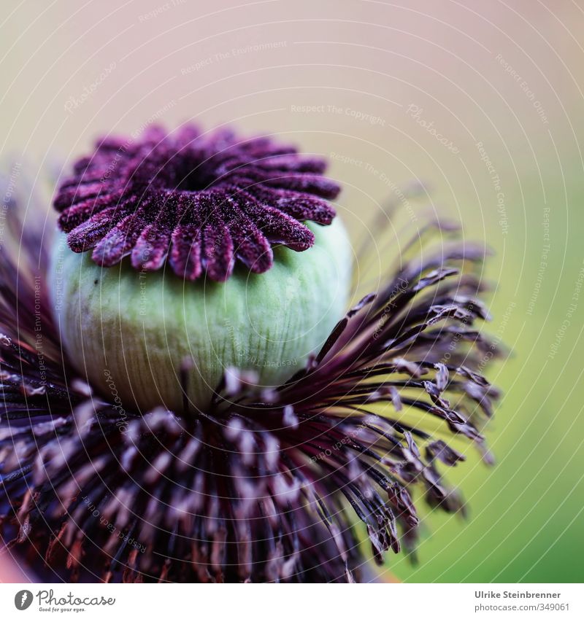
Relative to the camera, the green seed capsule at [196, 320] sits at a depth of 8.1 cm.
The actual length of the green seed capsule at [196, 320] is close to 2.4 cm.
